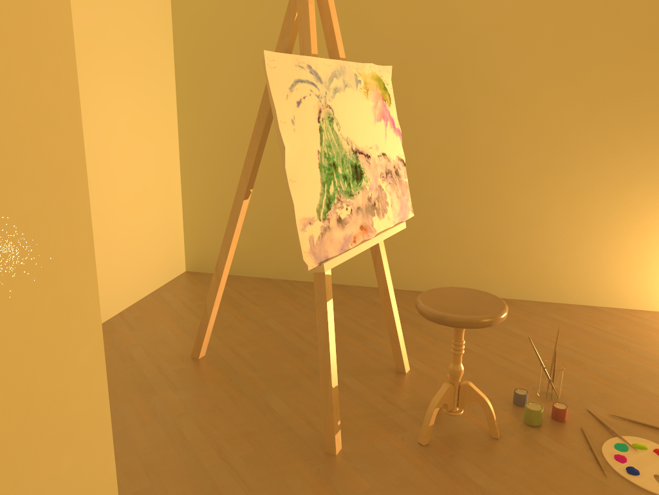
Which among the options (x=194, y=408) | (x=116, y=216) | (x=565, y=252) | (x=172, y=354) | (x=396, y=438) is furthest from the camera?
(x=565, y=252)

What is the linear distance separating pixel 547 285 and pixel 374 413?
1.87 metres

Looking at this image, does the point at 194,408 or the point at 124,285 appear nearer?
the point at 194,408

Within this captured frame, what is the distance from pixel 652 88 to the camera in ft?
10.9

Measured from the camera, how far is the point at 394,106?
2701 mm

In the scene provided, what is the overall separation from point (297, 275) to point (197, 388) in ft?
5.32

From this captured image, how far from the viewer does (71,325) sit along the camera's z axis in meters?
0.89

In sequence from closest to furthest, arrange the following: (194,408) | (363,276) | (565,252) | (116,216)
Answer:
1. (194,408)
2. (116,216)
3. (565,252)
4. (363,276)

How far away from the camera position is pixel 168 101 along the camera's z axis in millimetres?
3899

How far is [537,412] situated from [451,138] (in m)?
1.91

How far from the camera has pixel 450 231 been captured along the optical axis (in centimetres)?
381

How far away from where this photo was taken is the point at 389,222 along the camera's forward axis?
2.53m

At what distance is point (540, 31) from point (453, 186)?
41.2 inches

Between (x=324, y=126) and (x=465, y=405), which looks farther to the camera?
(x=465, y=405)

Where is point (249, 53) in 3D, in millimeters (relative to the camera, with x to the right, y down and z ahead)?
(-535, -1295, 3809)

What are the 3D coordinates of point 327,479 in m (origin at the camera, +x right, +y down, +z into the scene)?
(-0.01, 0.82, 2.01)

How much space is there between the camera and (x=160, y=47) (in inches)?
148

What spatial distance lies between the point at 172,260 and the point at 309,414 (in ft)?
6.85

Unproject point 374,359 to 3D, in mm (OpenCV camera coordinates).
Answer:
(233, 573, 2927)

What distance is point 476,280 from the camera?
3.85 m

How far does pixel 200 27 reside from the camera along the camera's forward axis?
3841 millimetres

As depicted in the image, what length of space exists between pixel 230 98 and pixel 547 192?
2.18 meters
